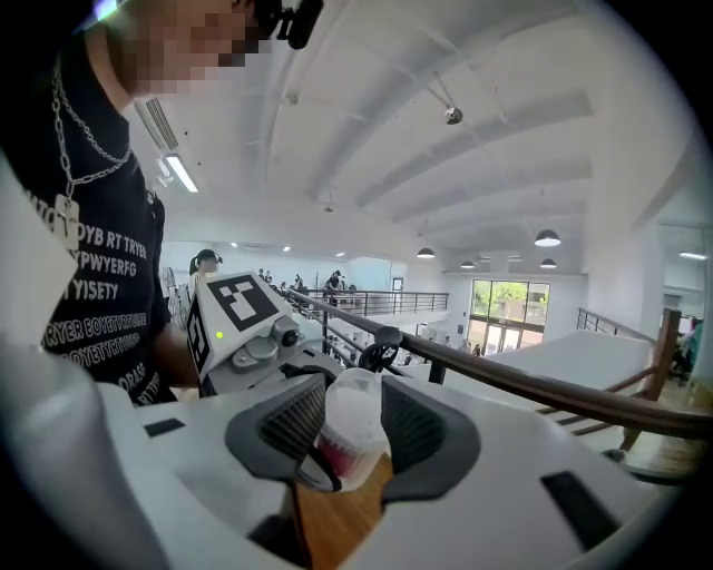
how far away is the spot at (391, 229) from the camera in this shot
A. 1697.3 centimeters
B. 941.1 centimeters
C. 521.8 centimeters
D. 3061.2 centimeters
C
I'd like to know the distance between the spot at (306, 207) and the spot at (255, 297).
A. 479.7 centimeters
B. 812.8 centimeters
A
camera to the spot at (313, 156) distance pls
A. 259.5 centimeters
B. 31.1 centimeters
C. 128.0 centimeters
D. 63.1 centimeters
A
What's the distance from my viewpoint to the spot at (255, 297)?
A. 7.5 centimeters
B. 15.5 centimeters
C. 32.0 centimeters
B
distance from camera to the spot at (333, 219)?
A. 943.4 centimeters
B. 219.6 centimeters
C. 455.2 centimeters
C
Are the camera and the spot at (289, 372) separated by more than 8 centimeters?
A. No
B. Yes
B
